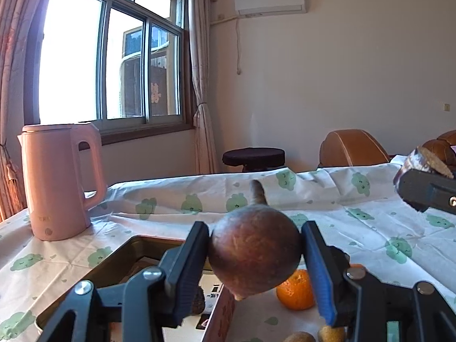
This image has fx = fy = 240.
the round brown fruit at (256, 242) - width: 4.1 cm
the pink kettle at (57, 202) ↔ the round brown fruit at (256, 242) distance: 43.3 cm
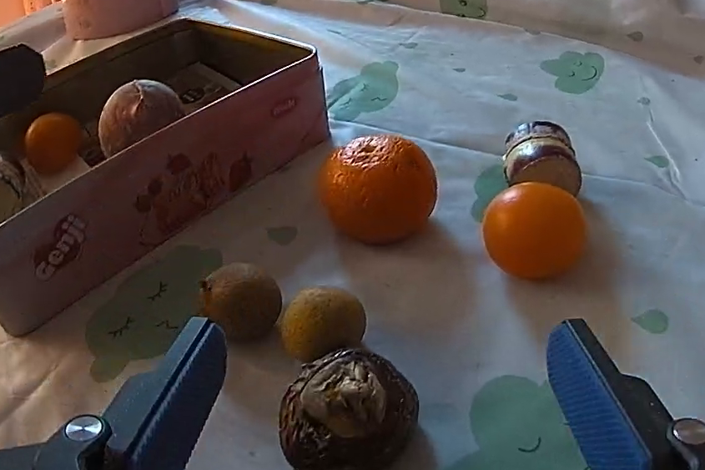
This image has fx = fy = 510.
the mandarin at (375, 186) - width: 4.6 cm
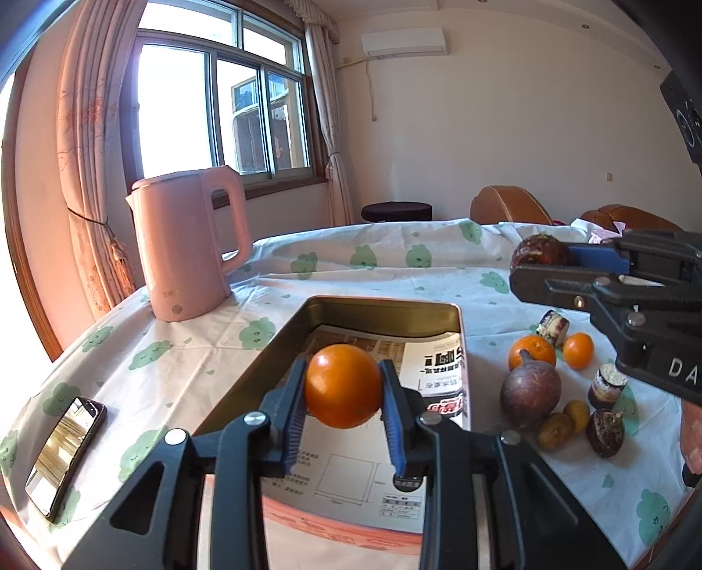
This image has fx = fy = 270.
the orange at (342, 382) - width: 3.0 cm
